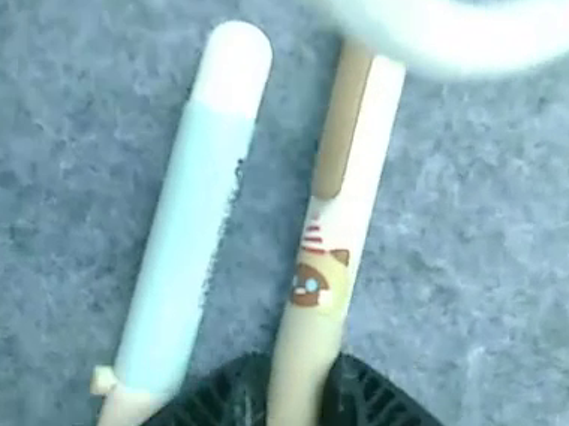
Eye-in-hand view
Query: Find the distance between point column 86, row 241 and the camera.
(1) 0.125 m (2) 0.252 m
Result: 1
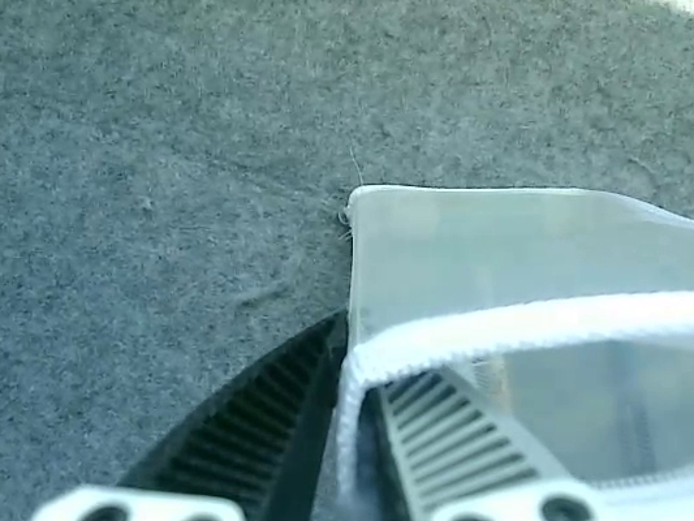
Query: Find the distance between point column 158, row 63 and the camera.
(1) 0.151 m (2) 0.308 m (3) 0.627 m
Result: 2
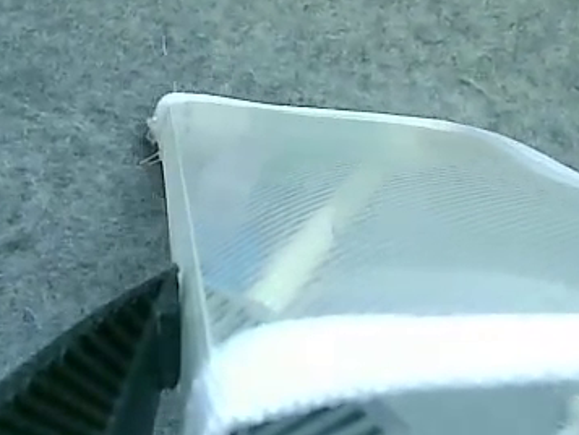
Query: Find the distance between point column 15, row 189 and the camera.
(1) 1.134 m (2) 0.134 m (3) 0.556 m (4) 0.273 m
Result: 4
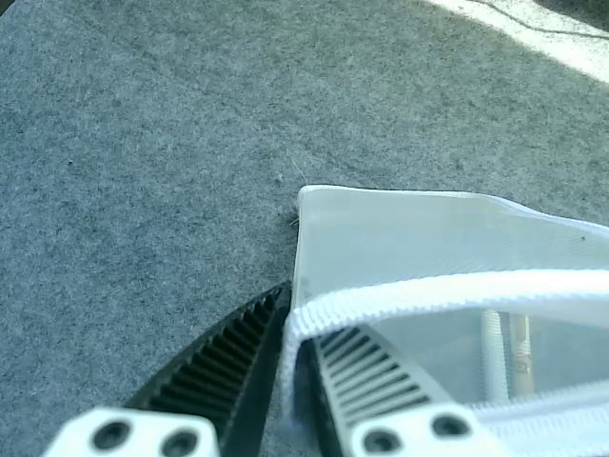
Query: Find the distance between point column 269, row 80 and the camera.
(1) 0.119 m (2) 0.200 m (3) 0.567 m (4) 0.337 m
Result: 4
